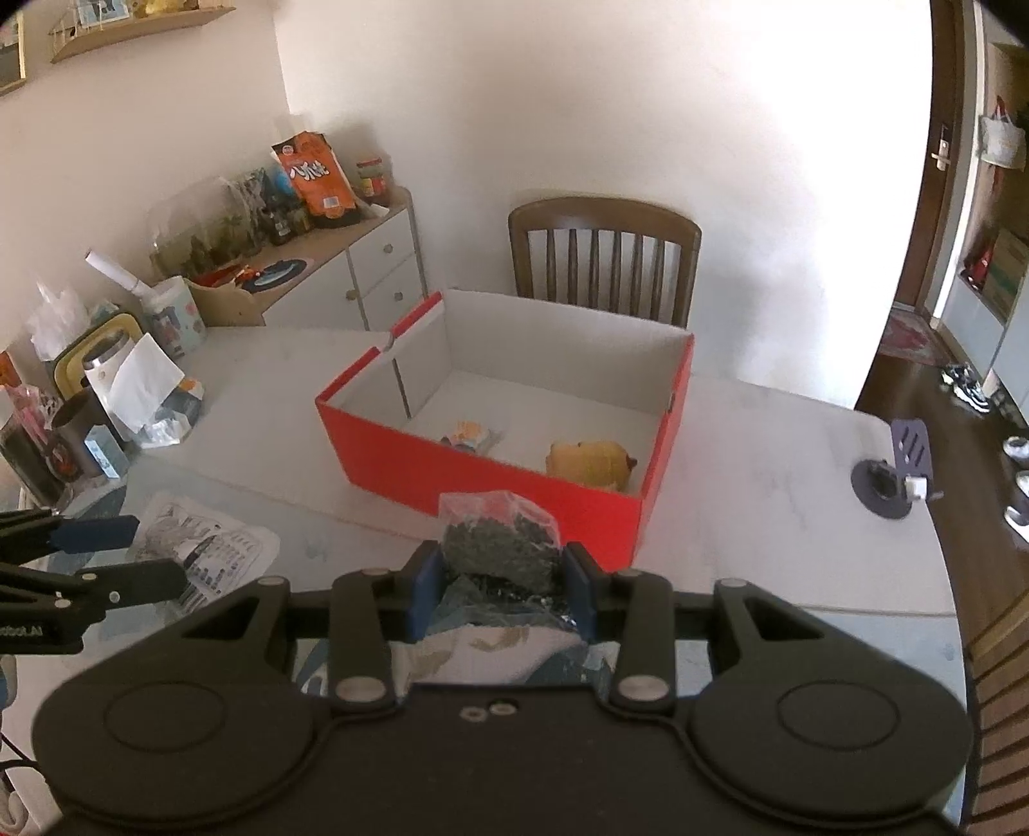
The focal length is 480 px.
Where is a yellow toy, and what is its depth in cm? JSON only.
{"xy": [589, 463], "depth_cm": 39.0}
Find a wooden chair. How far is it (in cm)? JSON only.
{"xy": [614, 215], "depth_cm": 99.8}
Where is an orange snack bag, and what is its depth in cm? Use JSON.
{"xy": [316, 180], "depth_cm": 94.3}
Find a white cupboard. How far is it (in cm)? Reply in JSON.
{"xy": [380, 271], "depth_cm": 108.9}
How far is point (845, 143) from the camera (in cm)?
69.3
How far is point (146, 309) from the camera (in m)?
0.633
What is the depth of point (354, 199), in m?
0.986
